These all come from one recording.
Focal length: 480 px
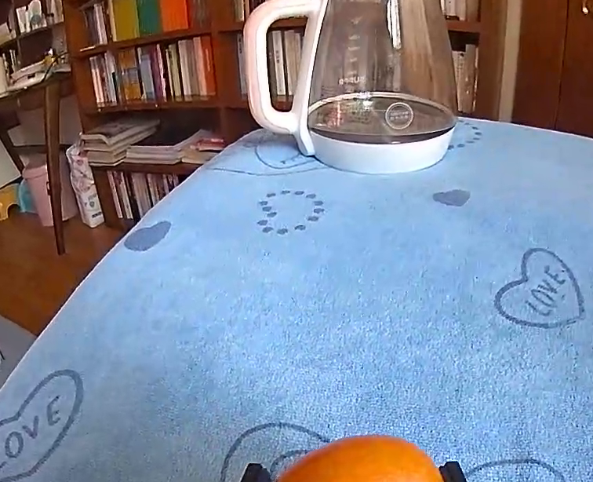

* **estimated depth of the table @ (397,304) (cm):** 26.7
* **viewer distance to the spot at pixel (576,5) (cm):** 105.4
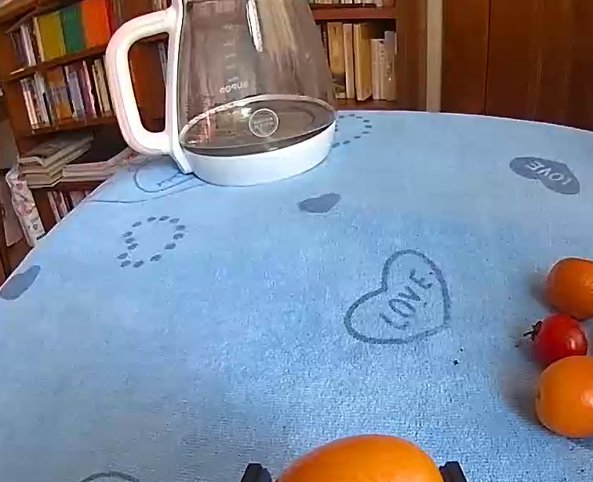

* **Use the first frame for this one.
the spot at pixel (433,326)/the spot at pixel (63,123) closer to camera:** spot at pixel (433,326)
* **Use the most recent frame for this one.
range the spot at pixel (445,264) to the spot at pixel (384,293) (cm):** 4.8
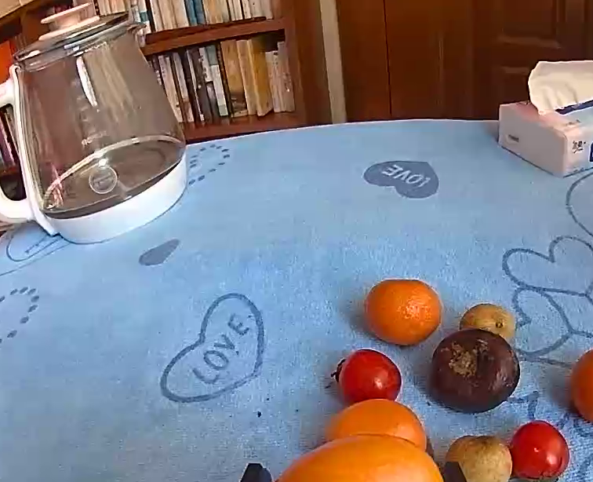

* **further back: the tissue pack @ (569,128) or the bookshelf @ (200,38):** bookshelf
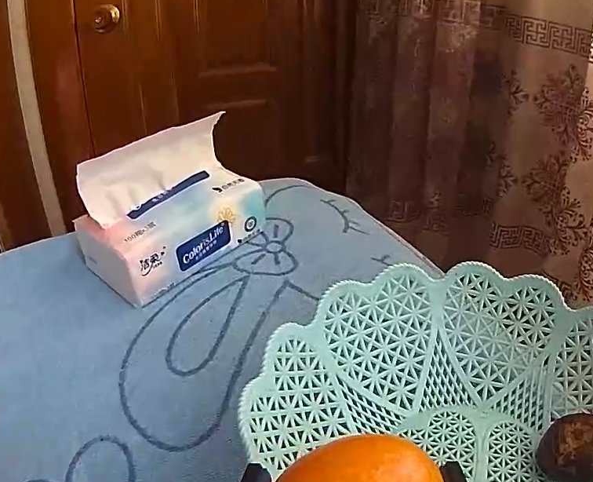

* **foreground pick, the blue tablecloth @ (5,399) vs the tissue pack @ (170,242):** blue tablecloth
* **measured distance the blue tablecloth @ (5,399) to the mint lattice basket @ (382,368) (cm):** 23.1
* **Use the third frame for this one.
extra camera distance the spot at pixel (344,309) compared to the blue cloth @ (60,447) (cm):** 5.8
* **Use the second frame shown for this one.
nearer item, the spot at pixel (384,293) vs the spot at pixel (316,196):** spot at pixel (384,293)
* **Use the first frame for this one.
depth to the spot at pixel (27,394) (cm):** 22.1
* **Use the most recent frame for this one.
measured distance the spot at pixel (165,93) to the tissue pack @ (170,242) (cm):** 92.6
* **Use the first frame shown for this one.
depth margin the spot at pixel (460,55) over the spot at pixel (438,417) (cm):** 94.8
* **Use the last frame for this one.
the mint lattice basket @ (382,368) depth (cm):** 24.1
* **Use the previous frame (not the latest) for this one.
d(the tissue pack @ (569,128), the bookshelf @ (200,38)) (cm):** 100.3
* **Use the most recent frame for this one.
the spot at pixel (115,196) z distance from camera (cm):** 33.4
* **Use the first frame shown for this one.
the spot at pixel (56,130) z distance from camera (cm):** 183.7
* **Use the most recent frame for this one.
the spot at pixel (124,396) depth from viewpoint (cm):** 25.3
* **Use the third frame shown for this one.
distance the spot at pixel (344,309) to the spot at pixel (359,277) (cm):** 3.1
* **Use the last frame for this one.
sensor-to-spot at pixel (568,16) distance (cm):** 64.6
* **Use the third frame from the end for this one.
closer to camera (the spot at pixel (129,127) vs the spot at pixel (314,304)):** spot at pixel (314,304)
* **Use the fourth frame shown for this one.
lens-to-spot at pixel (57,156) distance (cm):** 115.1
